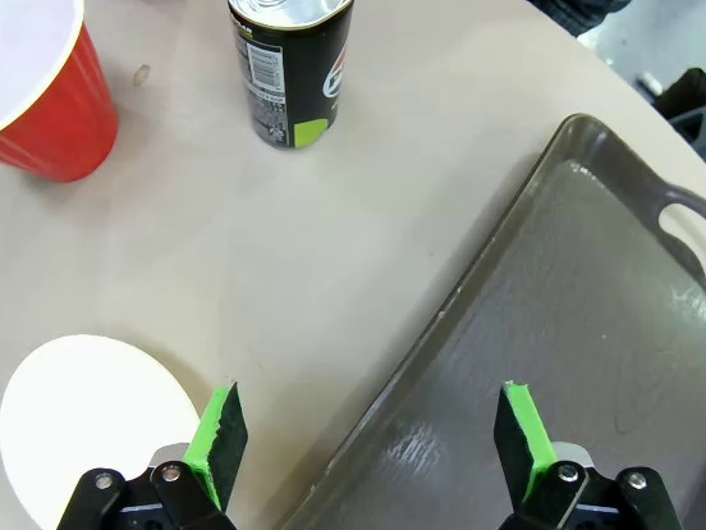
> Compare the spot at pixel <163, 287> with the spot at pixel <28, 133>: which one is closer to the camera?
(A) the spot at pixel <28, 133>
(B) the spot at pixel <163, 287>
A
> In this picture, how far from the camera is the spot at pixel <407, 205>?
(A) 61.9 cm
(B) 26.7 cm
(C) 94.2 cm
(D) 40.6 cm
B
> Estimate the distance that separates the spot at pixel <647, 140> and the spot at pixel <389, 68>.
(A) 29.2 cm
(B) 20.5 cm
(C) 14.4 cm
B
